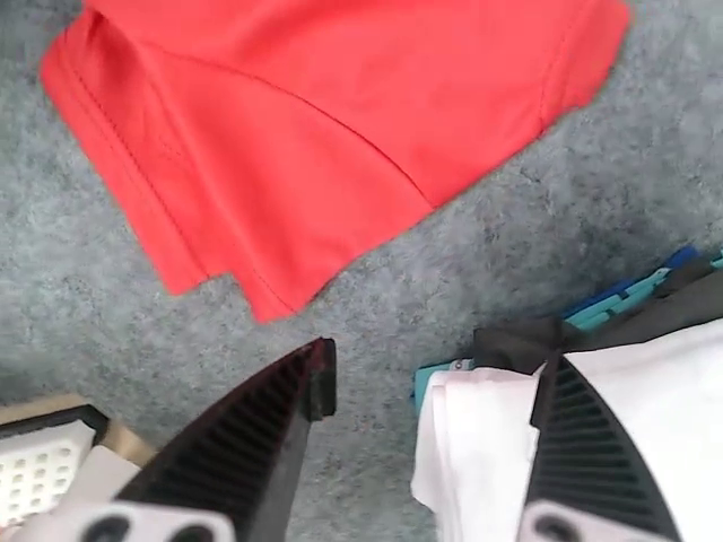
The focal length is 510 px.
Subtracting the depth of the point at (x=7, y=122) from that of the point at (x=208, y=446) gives -12 cm.
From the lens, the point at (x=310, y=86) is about 22 cm away.
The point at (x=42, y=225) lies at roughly 22 cm from the camera.
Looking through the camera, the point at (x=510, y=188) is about 24 cm away.
